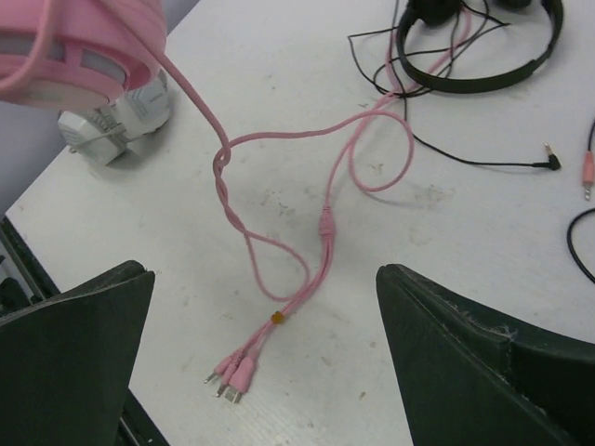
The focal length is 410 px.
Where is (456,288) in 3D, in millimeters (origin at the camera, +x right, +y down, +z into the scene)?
(138, 57, 361)

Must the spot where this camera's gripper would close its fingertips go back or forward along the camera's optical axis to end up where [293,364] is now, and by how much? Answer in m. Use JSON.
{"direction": "forward", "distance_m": 0.227}

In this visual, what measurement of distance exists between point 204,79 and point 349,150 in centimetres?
29.7

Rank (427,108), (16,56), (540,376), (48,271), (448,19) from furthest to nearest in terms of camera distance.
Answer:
(48,271) > (448,19) > (427,108) > (16,56) > (540,376)

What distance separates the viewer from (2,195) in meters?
0.68

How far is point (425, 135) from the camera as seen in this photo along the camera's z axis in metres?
0.44

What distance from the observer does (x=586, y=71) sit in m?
0.41

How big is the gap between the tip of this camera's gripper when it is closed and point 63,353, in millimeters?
75

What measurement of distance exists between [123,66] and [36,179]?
63.8 cm

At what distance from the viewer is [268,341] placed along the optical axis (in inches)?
15.52

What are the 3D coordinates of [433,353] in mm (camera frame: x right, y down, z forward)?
(34, 33, 104)

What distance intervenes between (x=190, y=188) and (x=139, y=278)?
0.41 metres

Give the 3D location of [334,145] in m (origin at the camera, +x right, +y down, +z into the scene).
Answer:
(0.042, -0.092, 0.480)

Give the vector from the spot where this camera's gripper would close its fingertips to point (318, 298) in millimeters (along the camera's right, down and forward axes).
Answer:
(33, 56, 249)

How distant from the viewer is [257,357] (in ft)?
1.28

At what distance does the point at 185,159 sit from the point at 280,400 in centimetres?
34.7

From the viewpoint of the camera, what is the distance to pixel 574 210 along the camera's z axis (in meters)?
0.36

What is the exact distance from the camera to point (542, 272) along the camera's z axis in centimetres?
34.4

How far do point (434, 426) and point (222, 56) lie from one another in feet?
2.12

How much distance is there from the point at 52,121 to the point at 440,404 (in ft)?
2.55

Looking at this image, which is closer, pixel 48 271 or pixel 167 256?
pixel 167 256

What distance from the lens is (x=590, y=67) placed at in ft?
1.36

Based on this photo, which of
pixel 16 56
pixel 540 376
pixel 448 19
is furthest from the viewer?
pixel 448 19

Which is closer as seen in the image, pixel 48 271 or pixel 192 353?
pixel 192 353

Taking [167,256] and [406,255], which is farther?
[167,256]

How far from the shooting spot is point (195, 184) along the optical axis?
1.735 feet

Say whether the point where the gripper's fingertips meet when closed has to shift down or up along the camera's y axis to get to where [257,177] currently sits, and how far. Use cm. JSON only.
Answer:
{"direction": "up", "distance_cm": 7.5}
